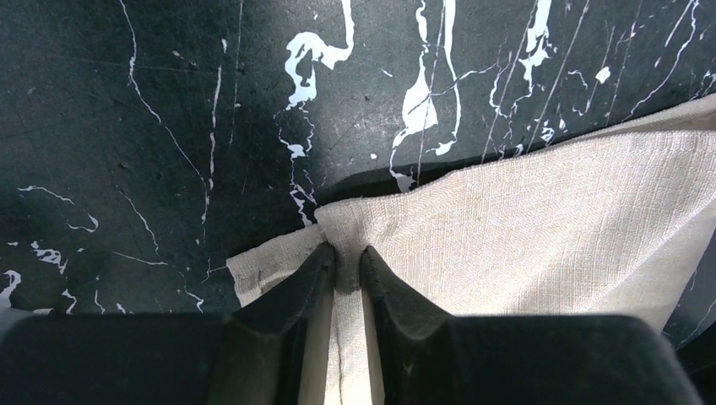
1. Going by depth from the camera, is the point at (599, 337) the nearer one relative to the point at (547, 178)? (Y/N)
Y
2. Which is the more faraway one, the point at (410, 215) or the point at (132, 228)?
point at (410, 215)
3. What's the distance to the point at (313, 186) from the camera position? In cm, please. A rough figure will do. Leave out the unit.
13
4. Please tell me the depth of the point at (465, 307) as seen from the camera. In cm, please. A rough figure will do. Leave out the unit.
19
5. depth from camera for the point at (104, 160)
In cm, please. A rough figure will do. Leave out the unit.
11
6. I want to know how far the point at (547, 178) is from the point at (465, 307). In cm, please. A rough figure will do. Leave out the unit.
8
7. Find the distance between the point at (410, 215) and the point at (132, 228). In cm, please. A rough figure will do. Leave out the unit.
10
